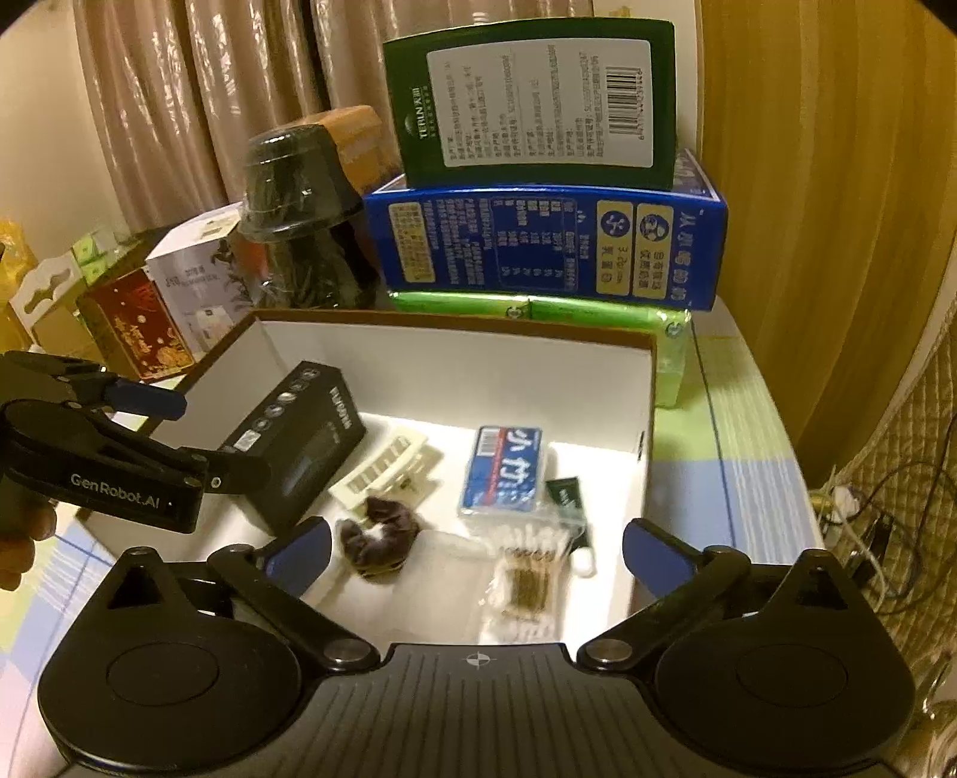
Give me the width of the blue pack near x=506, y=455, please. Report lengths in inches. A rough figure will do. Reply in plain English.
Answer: The blue pack near x=506, y=455 is roughly 2 inches across.
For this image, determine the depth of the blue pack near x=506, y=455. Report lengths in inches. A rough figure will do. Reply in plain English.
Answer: Relative to the camera, the blue pack near x=506, y=455 sits at a depth of 13 inches.
